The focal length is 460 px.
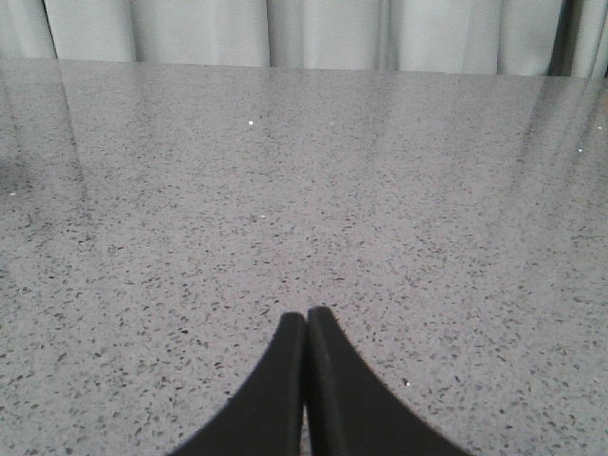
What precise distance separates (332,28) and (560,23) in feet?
0.914

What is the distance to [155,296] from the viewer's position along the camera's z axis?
0.707 ft

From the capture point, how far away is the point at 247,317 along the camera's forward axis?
0.675ft

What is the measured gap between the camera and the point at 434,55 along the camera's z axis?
589 mm

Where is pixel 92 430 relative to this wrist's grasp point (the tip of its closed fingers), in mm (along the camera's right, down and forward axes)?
(-73, 40, 41)

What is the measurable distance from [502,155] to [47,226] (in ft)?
1.067

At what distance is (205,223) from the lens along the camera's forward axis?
27.1cm

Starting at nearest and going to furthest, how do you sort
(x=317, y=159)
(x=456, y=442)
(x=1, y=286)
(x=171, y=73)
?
1. (x=456, y=442)
2. (x=1, y=286)
3. (x=317, y=159)
4. (x=171, y=73)

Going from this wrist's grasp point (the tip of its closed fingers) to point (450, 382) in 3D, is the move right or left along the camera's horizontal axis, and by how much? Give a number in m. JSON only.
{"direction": "right", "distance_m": 0.054}

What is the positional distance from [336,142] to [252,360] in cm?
24.0

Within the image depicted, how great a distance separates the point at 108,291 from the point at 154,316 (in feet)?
0.099

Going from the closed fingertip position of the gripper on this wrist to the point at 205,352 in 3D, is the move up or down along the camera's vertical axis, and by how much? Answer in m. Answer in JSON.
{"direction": "down", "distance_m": 0.022}

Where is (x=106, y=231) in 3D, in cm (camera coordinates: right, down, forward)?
(-11.2, 0.7, 26.0)

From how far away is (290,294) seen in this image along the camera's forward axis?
0.721ft

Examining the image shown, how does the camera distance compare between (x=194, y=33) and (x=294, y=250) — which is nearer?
(x=294, y=250)

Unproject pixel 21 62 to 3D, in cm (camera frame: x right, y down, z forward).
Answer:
(-34.4, -18.8, 56.4)

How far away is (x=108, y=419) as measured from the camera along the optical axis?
0.161 m

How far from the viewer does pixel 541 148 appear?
389mm

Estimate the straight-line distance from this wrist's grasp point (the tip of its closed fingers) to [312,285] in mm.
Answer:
109

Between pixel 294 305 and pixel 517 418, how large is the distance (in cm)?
9.8

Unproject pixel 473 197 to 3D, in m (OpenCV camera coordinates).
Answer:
(0.111, -0.014, 0.312)

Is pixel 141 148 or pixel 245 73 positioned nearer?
pixel 141 148

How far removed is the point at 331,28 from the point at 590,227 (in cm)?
40.1

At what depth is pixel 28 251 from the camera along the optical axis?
0.242 metres

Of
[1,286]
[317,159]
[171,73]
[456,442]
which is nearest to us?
[456,442]

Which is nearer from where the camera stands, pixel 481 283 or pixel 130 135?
pixel 481 283

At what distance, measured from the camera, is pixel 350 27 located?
1.879 feet
